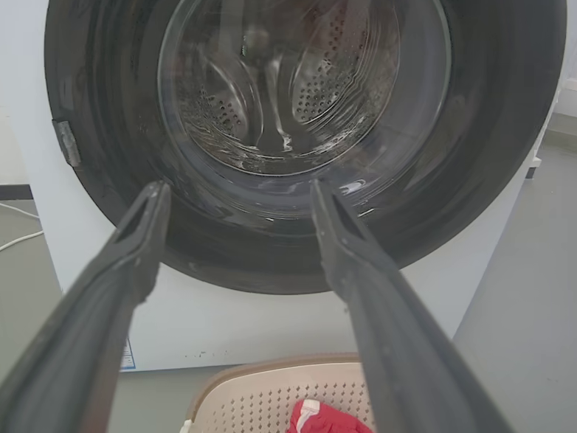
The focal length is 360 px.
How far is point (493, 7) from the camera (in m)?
0.320
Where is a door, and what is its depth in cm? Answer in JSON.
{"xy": [487, 61], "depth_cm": 34.7}
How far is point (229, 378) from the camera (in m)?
0.449
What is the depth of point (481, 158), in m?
0.387
